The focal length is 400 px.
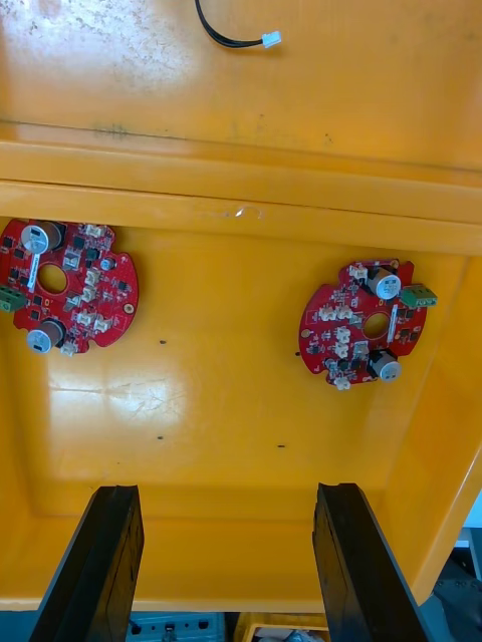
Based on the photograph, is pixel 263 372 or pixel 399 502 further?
pixel 399 502

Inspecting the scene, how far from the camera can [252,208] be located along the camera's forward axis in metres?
0.169

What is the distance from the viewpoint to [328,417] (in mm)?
304

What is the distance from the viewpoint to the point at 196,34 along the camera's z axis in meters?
0.197

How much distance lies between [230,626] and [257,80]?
1.868 m

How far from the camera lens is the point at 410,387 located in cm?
29.4

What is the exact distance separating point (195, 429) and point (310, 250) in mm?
161

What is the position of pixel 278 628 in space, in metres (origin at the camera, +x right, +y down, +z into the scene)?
(0.178, 1.197, 1.469)

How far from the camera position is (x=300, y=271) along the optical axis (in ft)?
0.825

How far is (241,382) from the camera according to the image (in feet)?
0.938

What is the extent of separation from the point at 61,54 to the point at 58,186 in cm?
8.8

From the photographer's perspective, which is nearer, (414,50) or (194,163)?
(194,163)

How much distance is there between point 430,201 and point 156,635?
173.6cm

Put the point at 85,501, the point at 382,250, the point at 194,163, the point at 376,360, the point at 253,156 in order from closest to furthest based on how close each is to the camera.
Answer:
1. the point at 194,163
2. the point at 253,156
3. the point at 382,250
4. the point at 376,360
5. the point at 85,501

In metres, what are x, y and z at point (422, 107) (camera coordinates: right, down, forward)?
(0.105, -0.112, 0.214)

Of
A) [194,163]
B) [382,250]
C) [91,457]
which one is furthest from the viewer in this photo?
[91,457]

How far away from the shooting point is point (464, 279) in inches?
10.10

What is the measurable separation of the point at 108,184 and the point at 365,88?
0.481 feet

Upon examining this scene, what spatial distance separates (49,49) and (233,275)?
0.154m

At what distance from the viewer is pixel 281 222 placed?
0.173 meters

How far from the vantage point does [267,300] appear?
25.9cm

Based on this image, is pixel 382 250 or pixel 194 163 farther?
pixel 382 250

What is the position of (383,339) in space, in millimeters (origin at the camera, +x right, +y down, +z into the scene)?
(103, 19, 269)
